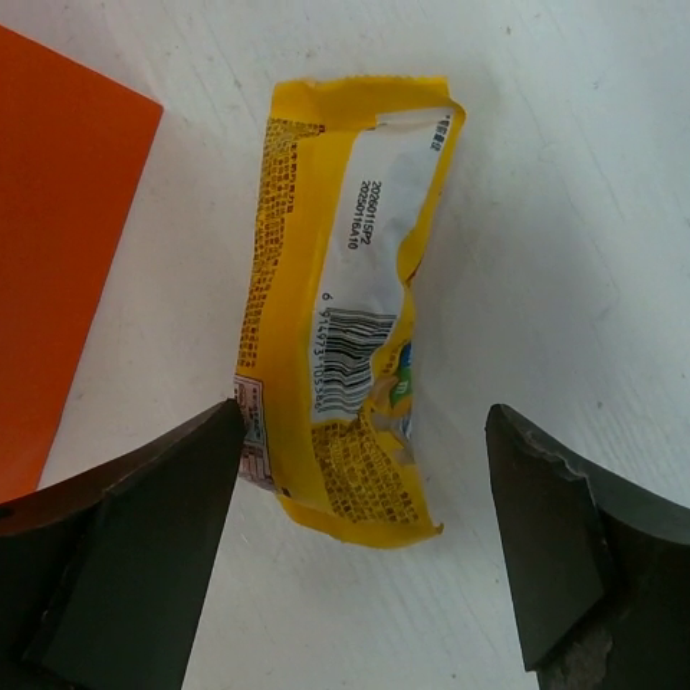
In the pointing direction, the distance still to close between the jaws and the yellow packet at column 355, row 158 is 3.6 centimetres.
